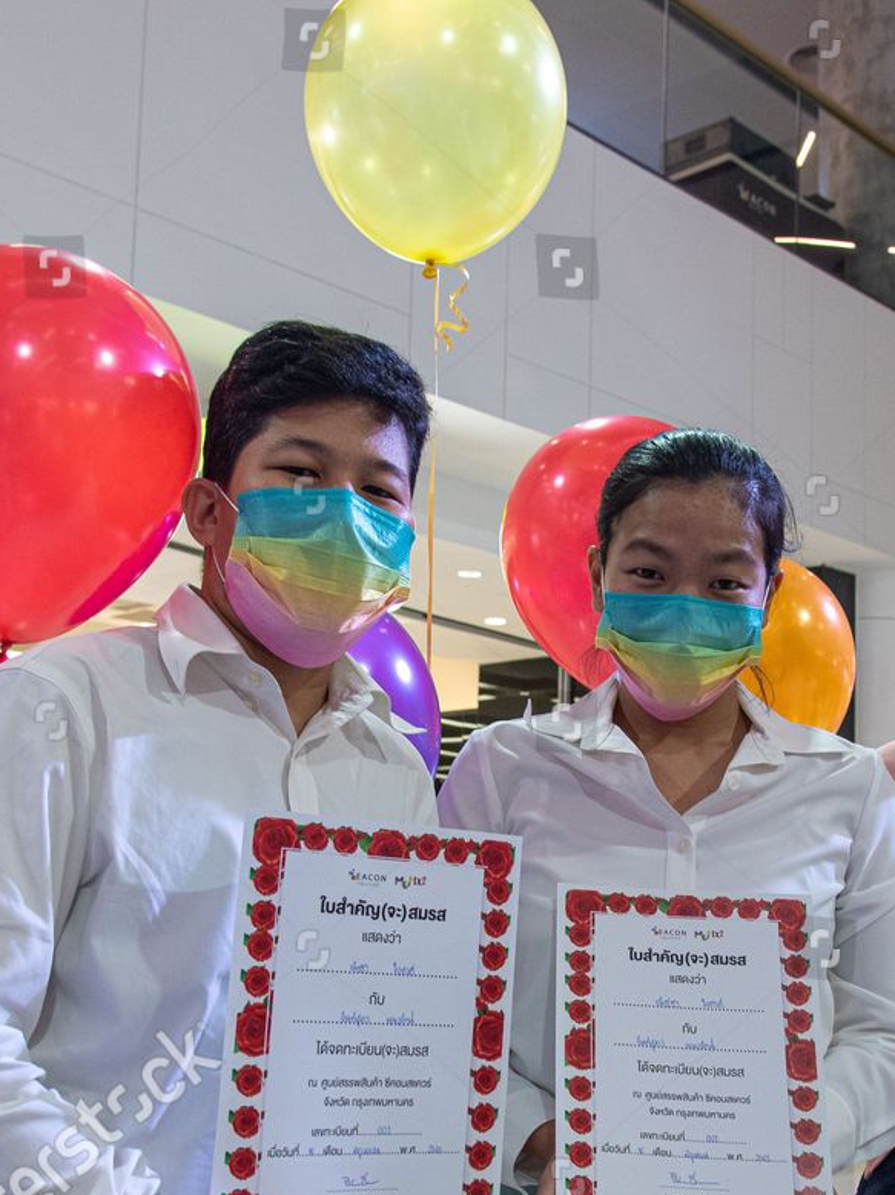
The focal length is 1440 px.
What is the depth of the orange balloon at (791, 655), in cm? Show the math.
Opposite edges: (831, 589), (786, 719)
Real span ≈ 30.0 cm
Apparent span = √((831 - 786)² + (719 - 589)²) = 138 px
Distance = focal length × real span / apparent span = 1440 × 30.0 / 138 = 313.0 cm
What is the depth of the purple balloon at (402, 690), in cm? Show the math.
Opposite edges: (354, 644), (436, 776)
Real span ≈ 28.3 cm
Apparent span = √((436 - 354)² + (776 - 644)²) = 155 px
Distance = focal length × real span / apparent span = 1440 × 28.3 / 155 = 262.9 cm
